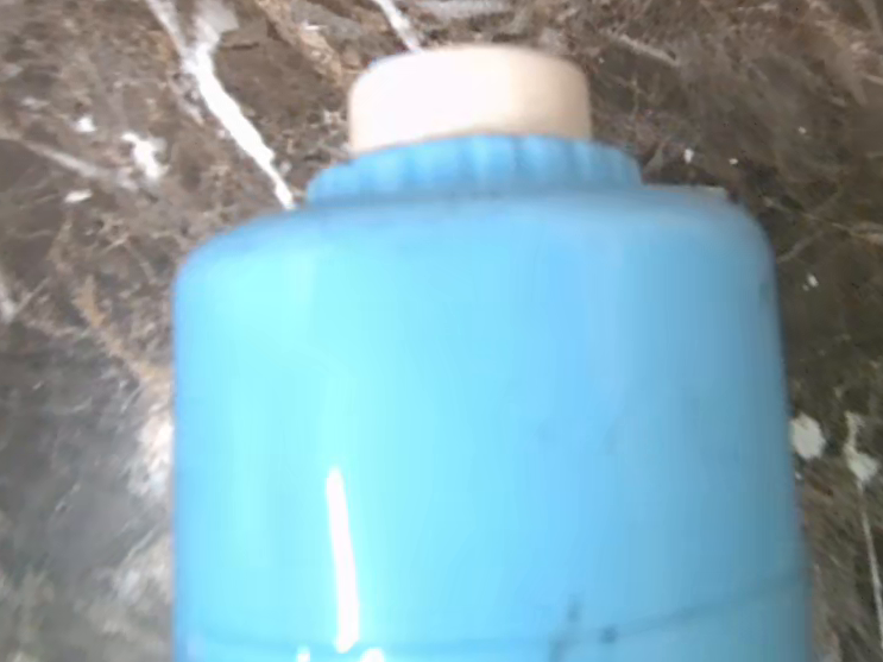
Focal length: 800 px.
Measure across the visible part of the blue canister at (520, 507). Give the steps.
Real size: about 5.6 cm
Opposite edges: (176, 507), (795, 507)
Apparent size = 795 - 176 = 619 px
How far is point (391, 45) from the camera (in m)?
0.181
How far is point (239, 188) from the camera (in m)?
0.182
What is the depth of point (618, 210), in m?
0.067
